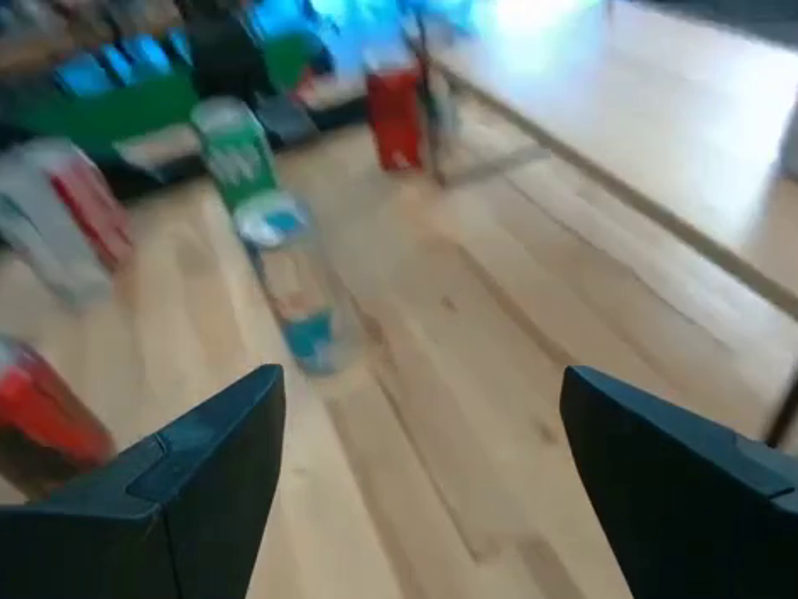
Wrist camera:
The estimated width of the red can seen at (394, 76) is 0.057 meters.
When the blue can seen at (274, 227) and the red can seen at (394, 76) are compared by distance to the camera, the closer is the blue can.
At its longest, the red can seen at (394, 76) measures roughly 0.115 meters.
